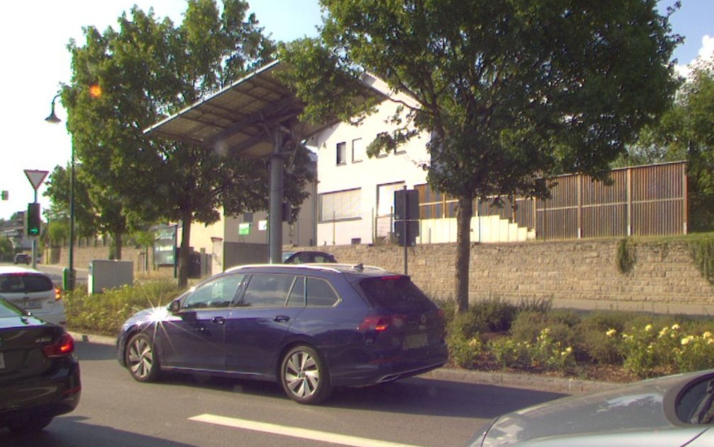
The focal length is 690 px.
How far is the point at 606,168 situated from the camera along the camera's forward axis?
1232 centimetres

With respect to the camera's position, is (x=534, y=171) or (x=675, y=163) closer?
(x=534, y=171)

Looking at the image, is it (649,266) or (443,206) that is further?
(443,206)

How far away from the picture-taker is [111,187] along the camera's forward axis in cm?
1809

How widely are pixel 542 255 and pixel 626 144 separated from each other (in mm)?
15490

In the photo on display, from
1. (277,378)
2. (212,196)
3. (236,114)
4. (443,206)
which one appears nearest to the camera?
(277,378)

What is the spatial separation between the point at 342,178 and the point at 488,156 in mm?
31998

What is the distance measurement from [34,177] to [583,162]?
20837mm

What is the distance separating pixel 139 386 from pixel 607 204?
70.9 feet

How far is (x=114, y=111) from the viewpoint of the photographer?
1688 centimetres

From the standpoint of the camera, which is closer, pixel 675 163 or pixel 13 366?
pixel 13 366

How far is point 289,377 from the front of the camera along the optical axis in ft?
24.3

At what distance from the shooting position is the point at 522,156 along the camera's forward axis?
33.9 feet

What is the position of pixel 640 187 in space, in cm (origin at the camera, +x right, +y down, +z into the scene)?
(1043, -127, 2526)

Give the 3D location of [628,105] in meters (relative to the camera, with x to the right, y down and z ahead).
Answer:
(3.63, -1.50, 9.24)

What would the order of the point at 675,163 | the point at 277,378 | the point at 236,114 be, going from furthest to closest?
the point at 675,163 → the point at 236,114 → the point at 277,378

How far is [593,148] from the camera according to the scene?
10.7 meters

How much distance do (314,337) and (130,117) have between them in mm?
12574

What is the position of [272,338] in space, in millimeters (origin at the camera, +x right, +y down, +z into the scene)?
(-923, 1220, 7629)

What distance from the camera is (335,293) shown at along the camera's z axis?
7.43m

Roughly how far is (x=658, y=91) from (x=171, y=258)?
44.2m

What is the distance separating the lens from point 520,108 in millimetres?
10992

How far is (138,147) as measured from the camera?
54.2ft
